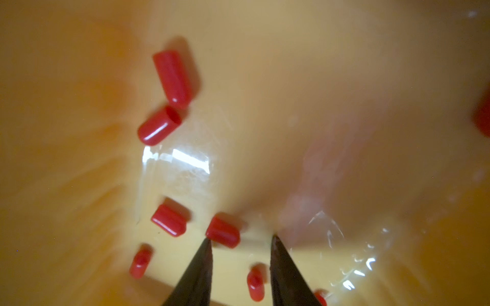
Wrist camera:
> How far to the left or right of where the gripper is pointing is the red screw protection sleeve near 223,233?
left by 0.009m
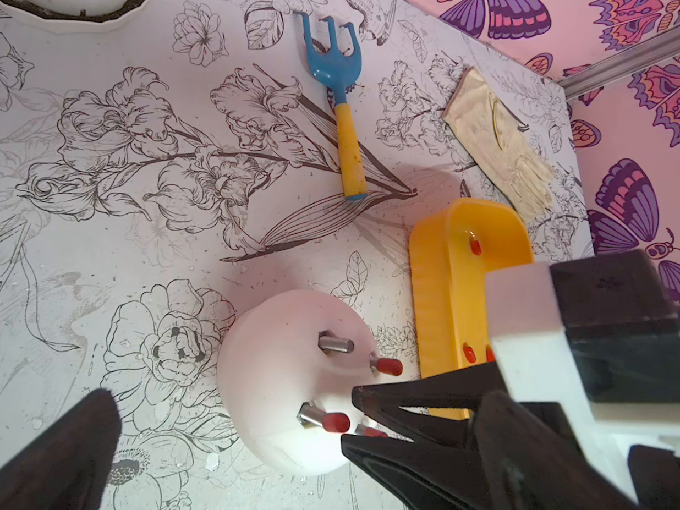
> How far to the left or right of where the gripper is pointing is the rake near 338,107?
right by 0.043m
